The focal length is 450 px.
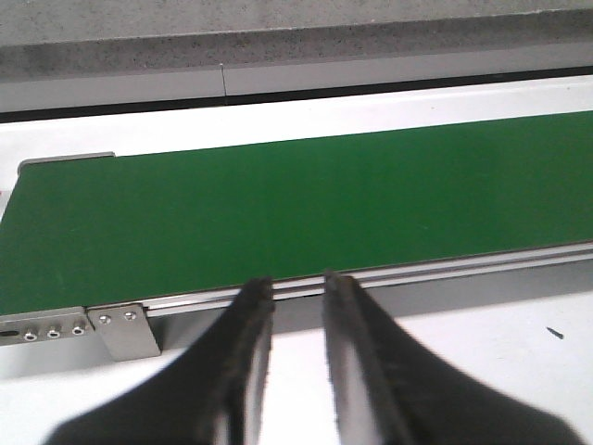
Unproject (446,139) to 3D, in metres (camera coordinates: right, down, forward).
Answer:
(0.135, -0.056, 0.412)

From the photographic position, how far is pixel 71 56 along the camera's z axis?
492 millimetres

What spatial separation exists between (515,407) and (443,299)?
32.8cm

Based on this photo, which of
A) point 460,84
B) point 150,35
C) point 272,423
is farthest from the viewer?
point 460,84

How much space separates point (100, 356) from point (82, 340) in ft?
0.07

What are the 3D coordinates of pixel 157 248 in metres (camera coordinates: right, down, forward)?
(-0.099, 0.033, 0.324)

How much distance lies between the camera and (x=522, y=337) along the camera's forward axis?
350 millimetres

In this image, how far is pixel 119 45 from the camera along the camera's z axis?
0.49m

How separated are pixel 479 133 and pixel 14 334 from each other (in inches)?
15.62

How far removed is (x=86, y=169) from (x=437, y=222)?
28.8 cm

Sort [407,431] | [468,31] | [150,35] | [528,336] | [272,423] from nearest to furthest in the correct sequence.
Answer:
[407,431]
[272,423]
[528,336]
[150,35]
[468,31]

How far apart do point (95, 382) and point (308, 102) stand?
388 mm

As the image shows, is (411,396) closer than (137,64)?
Yes

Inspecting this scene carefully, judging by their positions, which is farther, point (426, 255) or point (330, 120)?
point (330, 120)

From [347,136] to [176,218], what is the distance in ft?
0.56

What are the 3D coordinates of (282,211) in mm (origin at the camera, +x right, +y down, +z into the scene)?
(-12, 8, 350)

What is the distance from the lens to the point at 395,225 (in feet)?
1.11

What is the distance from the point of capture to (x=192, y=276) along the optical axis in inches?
12.11

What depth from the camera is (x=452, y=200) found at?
358 mm

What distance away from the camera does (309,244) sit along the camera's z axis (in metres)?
0.33

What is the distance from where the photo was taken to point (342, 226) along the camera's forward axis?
0.34 m

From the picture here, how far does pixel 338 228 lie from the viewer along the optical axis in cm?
33.7

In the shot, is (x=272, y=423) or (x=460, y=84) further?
(x=460, y=84)
